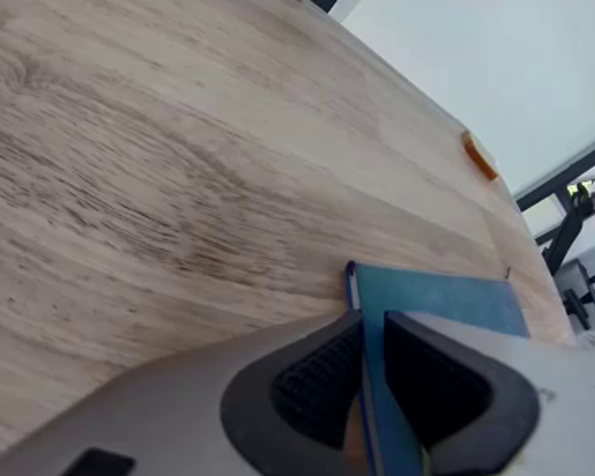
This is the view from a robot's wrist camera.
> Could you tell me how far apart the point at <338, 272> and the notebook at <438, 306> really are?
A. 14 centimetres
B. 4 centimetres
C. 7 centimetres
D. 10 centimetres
C
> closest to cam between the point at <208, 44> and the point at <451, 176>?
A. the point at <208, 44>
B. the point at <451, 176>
A
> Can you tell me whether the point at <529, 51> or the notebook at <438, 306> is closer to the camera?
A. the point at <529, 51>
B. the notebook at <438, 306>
B
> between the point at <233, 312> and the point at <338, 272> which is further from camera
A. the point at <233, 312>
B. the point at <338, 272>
B
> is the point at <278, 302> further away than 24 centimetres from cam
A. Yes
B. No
B
